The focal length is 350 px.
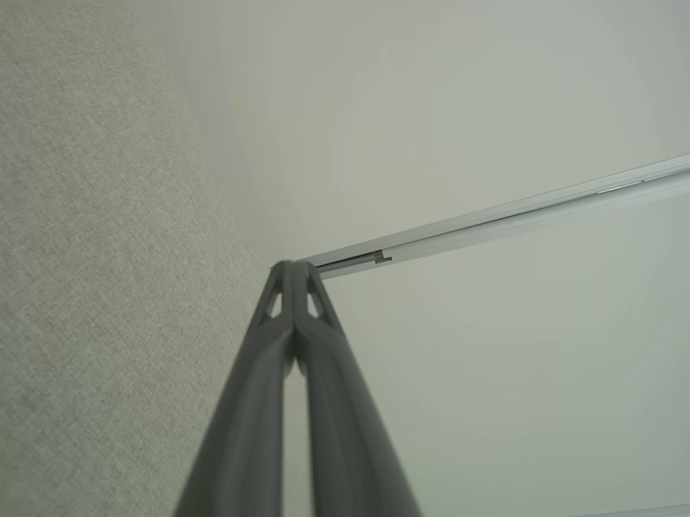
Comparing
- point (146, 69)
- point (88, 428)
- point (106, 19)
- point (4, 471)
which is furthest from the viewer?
point (146, 69)

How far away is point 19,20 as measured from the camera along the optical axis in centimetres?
15.9

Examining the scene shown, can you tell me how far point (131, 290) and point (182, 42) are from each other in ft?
1.63

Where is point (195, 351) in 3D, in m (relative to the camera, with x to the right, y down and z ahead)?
(-0.102, 0.064, 0.232)

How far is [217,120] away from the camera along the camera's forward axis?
0.56m

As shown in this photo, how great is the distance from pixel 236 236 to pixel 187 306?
0.13 m

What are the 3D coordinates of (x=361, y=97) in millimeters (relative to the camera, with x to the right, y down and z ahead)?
(25, -251, 545)

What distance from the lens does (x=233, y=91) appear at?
1.778 ft

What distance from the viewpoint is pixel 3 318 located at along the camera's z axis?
12.3cm

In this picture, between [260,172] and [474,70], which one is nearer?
[474,70]

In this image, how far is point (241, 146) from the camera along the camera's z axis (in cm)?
58.0

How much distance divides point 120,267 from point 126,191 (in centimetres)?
5.4

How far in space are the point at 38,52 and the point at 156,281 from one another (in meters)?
0.14

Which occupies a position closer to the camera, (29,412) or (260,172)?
(29,412)

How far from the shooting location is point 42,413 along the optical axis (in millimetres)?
130

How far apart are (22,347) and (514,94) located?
2.079 feet

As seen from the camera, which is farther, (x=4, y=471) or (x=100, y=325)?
(x=100, y=325)

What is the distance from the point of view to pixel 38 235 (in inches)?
5.70

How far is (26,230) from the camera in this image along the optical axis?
14.0cm

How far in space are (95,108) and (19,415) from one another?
0.18 meters

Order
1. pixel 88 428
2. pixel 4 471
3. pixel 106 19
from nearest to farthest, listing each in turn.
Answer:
pixel 4 471, pixel 88 428, pixel 106 19

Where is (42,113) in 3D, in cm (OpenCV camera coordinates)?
(-15.8, -7.6, 16.1)

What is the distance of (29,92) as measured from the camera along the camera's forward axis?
0.512 feet
